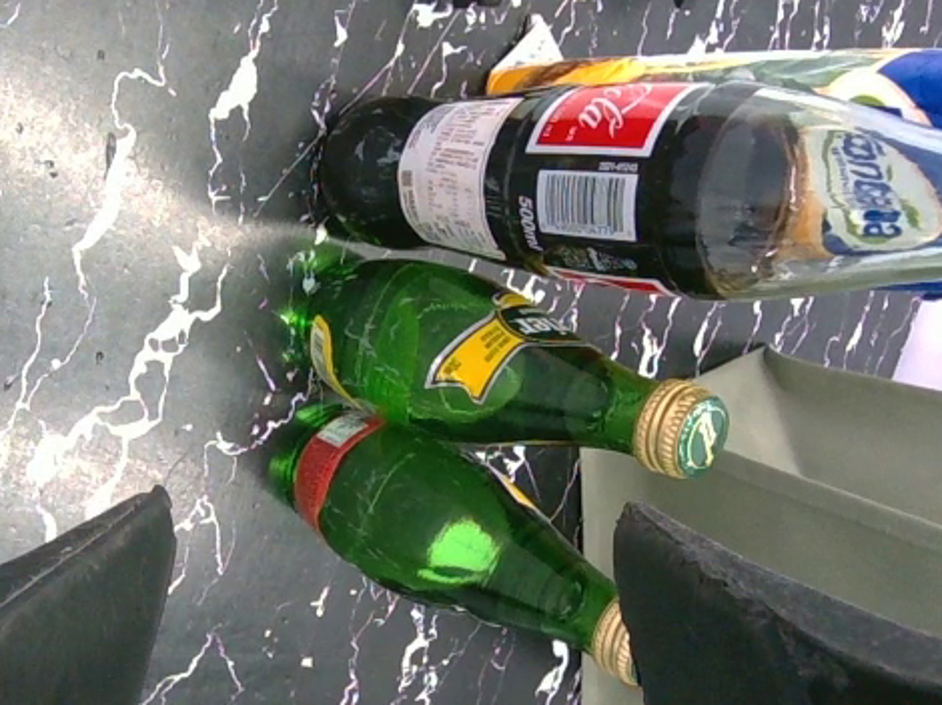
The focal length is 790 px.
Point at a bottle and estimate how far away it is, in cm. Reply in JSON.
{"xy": [405, 507], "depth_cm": 30.0}
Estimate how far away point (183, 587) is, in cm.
35.1
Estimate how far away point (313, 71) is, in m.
0.32
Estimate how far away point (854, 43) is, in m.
0.56
